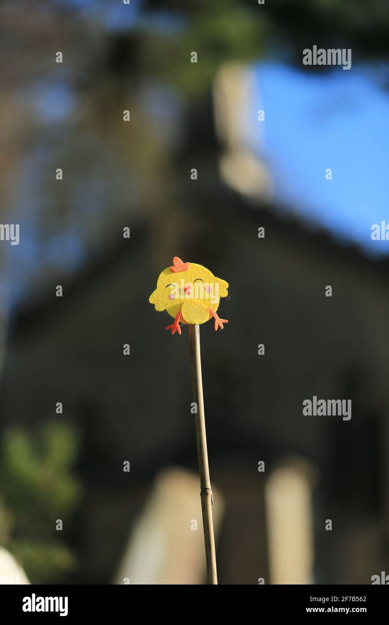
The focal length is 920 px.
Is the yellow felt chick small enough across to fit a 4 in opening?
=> yes
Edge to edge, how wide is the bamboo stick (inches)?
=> 0.2
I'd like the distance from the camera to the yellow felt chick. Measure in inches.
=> 20.6
